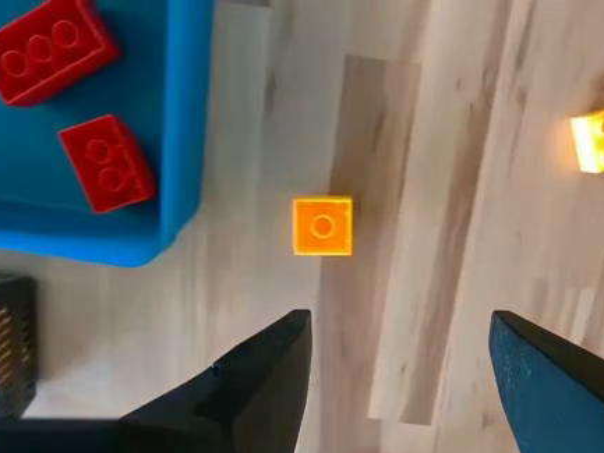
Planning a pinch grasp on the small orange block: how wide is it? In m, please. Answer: It measures about 0.035 m.
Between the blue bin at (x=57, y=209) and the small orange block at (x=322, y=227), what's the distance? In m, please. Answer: Close to 0.168 m.
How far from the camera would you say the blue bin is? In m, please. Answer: About 0.278 m from the camera.
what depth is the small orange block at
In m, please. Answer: It's 0.260 m away.
